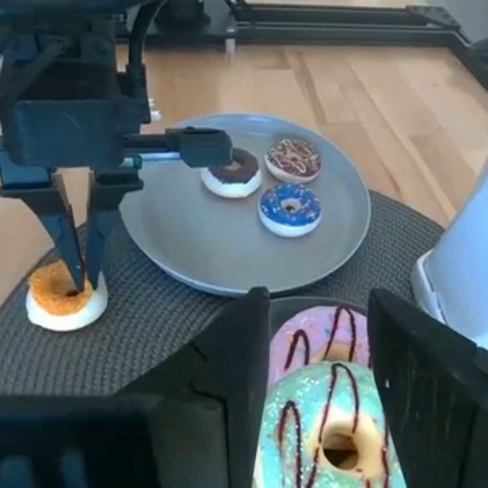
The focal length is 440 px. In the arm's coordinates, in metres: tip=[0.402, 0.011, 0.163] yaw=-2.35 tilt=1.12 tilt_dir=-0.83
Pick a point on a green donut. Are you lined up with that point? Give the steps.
Green donut: at (320, 422)
Going straight down, the gripper lands at: (280, 460)
Error right in the picture ≈ 0.018 m
Error up in the picture ≈ 0.018 m
Picture right, in the arm's axes = (cos(yaw), sin(yaw)) = (cos(-2.35), sin(-2.35)) = (-0.703, -0.711)
Picture up, in the arm's axes = (-sin(yaw), cos(yaw)) = (0.711, -0.703)
Move = error right × picture right + error up × picture up = 0.018 × (-0.703, -0.711) + 0.018 × (0.711, -0.703) = (0.000, -0.025) m
Target = tip + move = (0.402, 0.011) + (0.000, -0.025) = (0.402, -0.014) m
Distance to move = √(0.000² + (-0.025)²) = 0.025 m
Lined up (within 0.02 m)? 0.025 ≥ 0.02, so no
